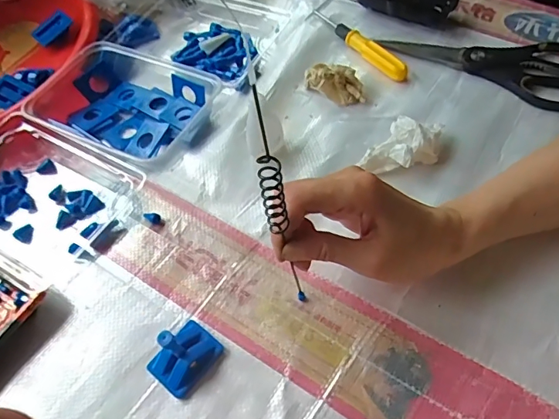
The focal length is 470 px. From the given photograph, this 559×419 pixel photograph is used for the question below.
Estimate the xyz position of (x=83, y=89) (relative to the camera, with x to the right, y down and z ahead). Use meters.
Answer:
(-0.199, -0.124, 0.498)

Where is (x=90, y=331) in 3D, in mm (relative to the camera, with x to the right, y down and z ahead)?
(-137, 89, 359)

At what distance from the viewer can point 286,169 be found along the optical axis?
0.421 m

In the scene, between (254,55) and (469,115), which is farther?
(254,55)

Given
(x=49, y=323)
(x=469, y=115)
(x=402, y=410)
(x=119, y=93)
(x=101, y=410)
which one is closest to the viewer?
(x=402, y=410)

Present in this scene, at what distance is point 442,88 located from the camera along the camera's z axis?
0.437m

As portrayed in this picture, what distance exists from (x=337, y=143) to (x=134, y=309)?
22.0cm

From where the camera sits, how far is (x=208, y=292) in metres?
0.362

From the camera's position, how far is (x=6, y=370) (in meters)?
0.355

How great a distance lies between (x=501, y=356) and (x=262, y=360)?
159 millimetres

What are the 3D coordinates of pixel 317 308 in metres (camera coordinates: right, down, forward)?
(0.028, 0.072, 0.341)

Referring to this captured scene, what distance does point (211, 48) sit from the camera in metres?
0.512

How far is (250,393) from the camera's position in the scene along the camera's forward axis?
31.7cm

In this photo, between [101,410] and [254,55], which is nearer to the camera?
[101,410]

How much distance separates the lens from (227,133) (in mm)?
450

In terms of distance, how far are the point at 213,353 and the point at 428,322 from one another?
0.496ft

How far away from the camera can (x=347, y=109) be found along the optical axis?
44.7 cm

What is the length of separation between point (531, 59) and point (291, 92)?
0.778ft

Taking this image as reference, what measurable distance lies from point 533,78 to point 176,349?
0.391m

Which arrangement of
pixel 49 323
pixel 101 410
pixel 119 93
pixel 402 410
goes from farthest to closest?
pixel 119 93, pixel 49 323, pixel 101 410, pixel 402 410

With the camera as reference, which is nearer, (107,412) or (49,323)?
(107,412)

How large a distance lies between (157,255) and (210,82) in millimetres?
172

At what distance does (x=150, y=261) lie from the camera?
0.386m
